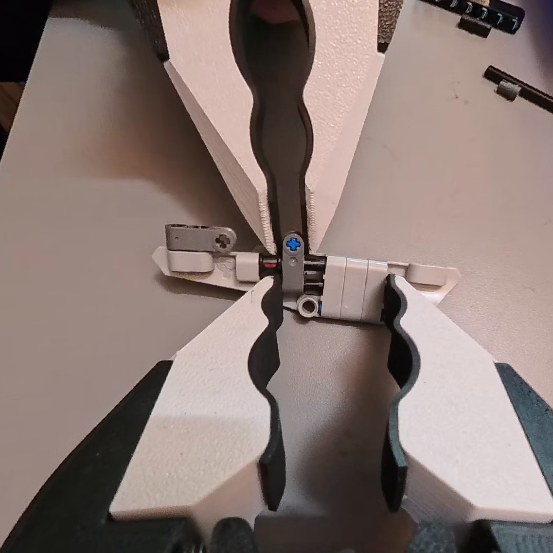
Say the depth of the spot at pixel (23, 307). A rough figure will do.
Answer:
17 cm.
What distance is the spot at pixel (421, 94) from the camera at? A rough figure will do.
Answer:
19 cm.
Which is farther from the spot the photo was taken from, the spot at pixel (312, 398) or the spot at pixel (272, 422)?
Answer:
The spot at pixel (312, 398).
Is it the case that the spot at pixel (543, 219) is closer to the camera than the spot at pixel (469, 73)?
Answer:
Yep.
